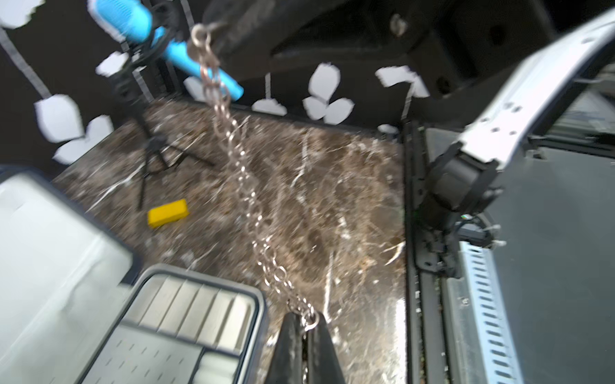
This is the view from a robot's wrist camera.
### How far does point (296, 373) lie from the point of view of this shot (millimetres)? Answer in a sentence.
In camera coordinates, point (296, 373) has a depth of 65mm.

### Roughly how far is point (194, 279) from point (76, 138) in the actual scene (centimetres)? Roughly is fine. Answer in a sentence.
Going straight from point (194, 279) to point (76, 138) covers 49cm.

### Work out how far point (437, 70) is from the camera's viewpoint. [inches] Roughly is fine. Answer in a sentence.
Measured from the camera, point (437, 70) is 3in away.

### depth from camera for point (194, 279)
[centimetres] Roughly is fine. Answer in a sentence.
The distance between the lens and point (194, 279) is 29cm.

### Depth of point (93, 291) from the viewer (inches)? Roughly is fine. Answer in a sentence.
The depth of point (93, 291) is 10in.

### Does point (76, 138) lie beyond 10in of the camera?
yes

